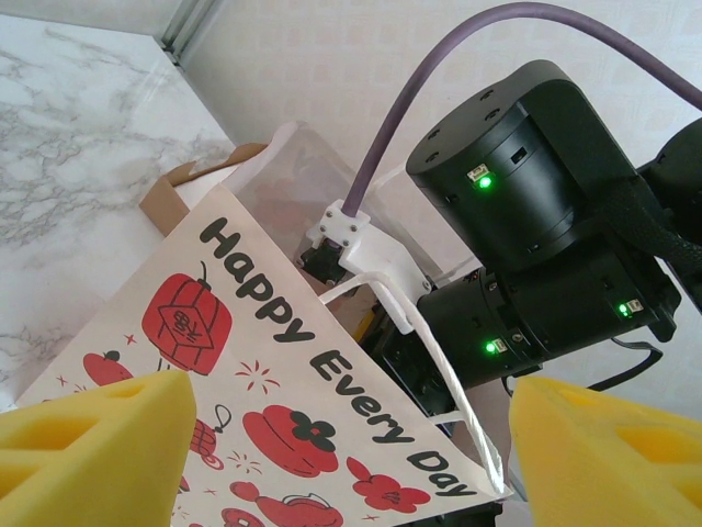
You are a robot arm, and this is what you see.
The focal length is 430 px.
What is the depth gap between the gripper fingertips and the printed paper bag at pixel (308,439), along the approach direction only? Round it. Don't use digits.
eight centimetres

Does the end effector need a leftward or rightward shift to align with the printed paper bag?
left

